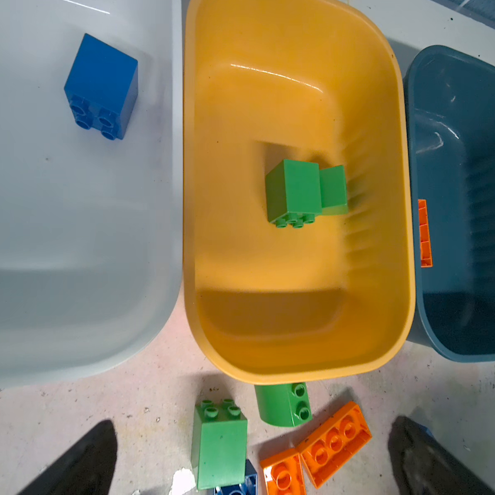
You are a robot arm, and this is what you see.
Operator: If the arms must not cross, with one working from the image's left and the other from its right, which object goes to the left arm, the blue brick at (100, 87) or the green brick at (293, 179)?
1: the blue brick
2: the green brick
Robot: 1
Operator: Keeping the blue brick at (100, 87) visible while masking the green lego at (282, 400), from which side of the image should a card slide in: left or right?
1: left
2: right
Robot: 2
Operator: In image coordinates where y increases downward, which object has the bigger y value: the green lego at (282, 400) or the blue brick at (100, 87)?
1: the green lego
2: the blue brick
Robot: 1
